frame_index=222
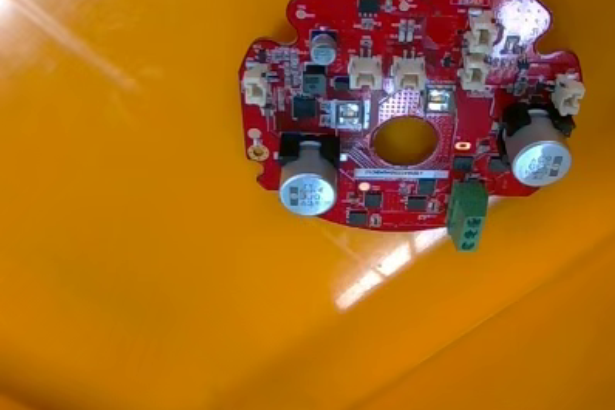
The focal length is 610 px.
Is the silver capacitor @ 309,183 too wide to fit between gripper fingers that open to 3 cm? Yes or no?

no

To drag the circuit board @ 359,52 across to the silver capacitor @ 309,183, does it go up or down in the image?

down

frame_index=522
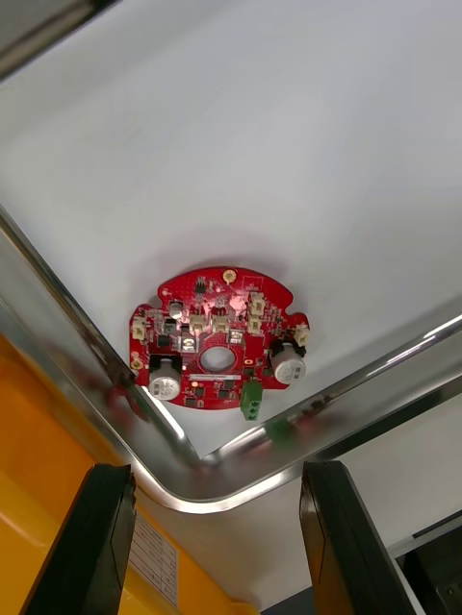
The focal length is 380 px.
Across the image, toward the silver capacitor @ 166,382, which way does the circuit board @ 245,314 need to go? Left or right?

left

